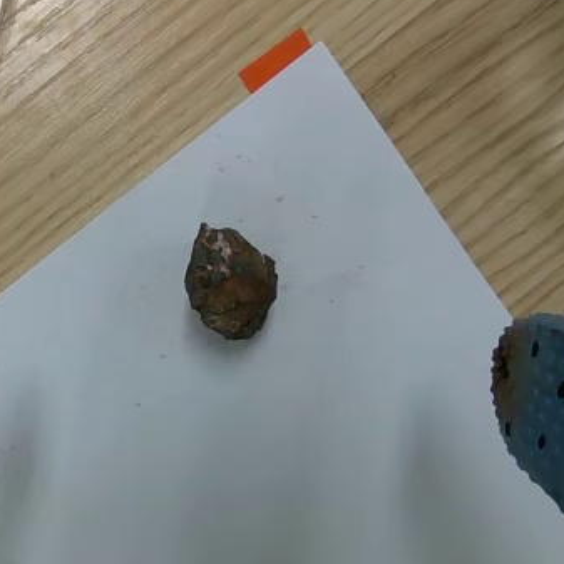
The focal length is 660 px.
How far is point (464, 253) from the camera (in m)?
0.167
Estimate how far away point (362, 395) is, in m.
0.168
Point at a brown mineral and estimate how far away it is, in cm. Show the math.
Pixel: (231, 282)
Endpoints: (217, 332), (244, 237)
Apparent span = sqrt((244 - 217)**2 + (332 - 237)**2) = 99 px
Real span ~ 2.2 cm
Distance = focal length * real span / apparent span = 660 * 2.2 / 99 = 14.7 cm
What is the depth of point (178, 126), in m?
0.156
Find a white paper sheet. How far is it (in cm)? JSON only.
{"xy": [201, 536], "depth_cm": 16.7}
